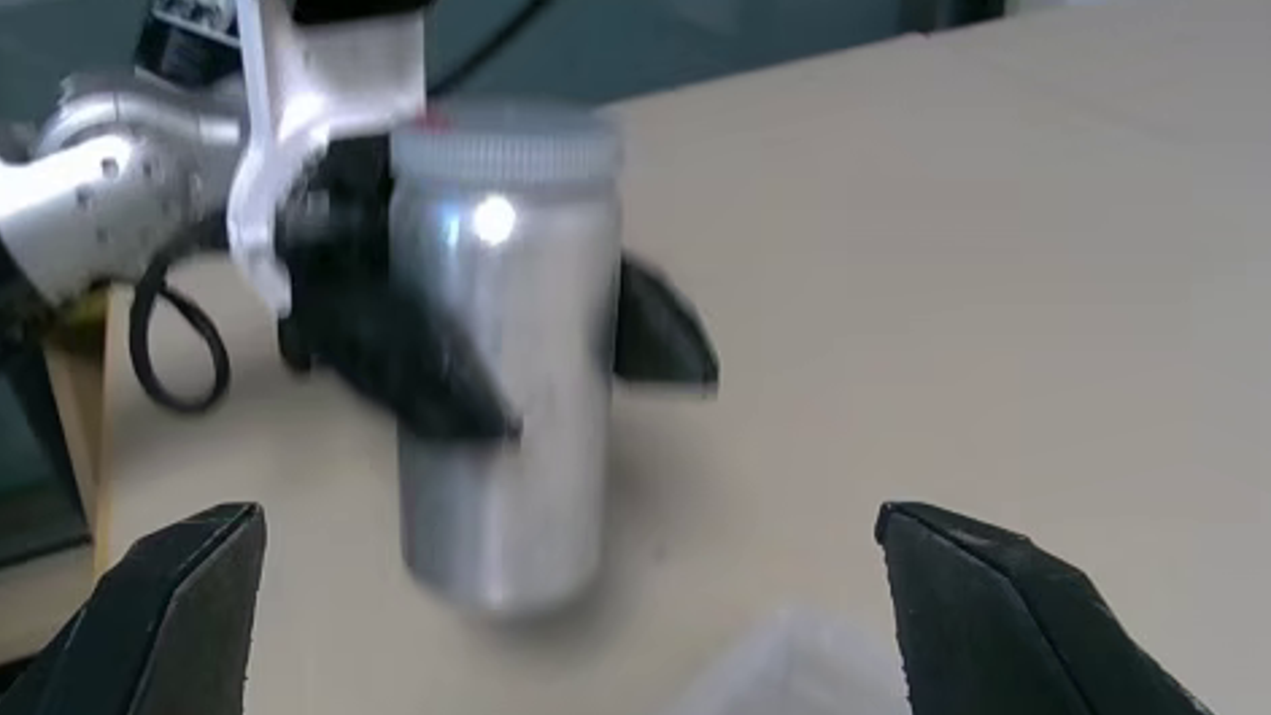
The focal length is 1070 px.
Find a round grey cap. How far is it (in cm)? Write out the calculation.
Pixel: (476, 144)
Edges: (392, 144), (619, 144)
Apparent size = 619 - 392 = 227 px
Actual size ~ 5.2 cm
Depth = focal length * actual size / apparent size = 1070 * 5.2 / 227 = 24.5 cm
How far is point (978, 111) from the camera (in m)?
0.711
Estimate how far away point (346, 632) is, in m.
0.363
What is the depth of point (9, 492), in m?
1.354
